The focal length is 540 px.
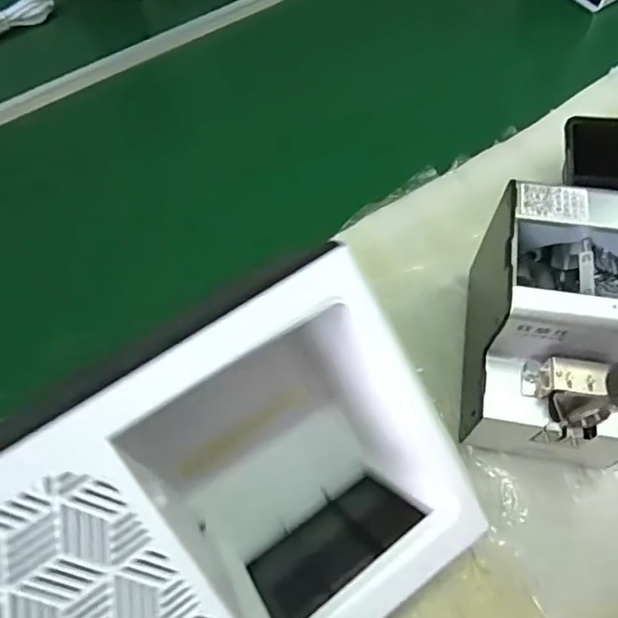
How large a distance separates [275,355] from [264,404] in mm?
43

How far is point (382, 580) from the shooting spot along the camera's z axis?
31.6cm

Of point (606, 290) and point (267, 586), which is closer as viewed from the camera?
point (267, 586)

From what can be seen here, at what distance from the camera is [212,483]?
40.8 cm

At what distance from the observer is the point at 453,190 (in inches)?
23.79

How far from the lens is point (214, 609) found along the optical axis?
275 millimetres

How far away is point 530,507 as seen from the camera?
17.31 inches

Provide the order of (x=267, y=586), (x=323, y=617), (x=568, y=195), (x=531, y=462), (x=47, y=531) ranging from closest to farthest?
(x=47, y=531), (x=323, y=617), (x=267, y=586), (x=568, y=195), (x=531, y=462)

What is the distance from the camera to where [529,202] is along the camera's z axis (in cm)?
41.6

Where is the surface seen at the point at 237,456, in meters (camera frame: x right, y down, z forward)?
(-0.058, 0.120, 0.427)

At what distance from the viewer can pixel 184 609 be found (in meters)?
0.268

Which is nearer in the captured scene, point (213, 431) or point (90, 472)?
point (90, 472)

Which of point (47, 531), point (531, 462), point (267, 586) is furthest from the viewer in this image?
point (531, 462)

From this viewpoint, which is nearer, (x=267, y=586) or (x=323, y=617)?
(x=323, y=617)

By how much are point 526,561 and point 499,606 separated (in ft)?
0.137

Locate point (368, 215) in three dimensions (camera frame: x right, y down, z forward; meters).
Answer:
(0.065, -0.100, 0.595)

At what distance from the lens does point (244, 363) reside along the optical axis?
450 millimetres

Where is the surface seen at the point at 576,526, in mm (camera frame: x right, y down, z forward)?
(218, 178, 433)

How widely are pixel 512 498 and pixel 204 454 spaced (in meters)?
0.257

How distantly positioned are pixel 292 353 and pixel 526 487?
0.228 meters

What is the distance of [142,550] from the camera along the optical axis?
0.862 feet

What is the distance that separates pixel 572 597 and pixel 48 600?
1.234 feet

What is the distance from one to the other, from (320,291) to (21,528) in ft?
0.603
